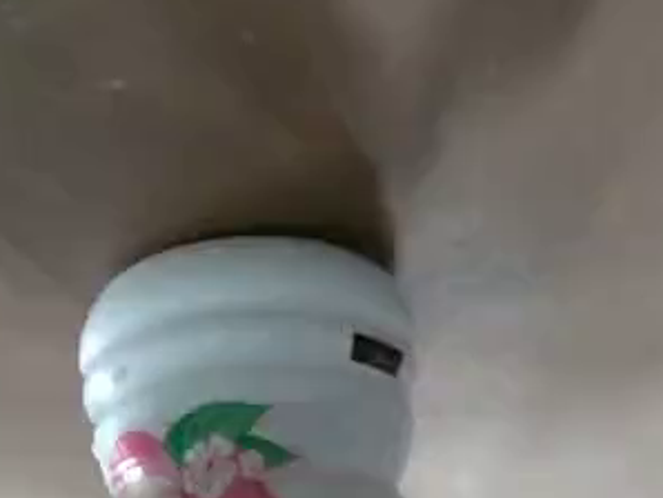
Is the point at 343,81 in excess of 8.3 inches from the lens?
nope
Camera distance of the point at 234,112 (inches)?
4.6 inches
I'm trying to figure out how much farther back the point at 397,354 is than the point at 276,481. Any idea (inches)?
0.9 inches
Work out how far the point at 479,454 is from the camera's viewpoint. Answer in inches.
12.6 inches
So how far away from us is the point at 659,325 in this picture (inches)?
8.2 inches
Checking: how far is the point at 419,203 from my camera right now (inches)?
5.7 inches
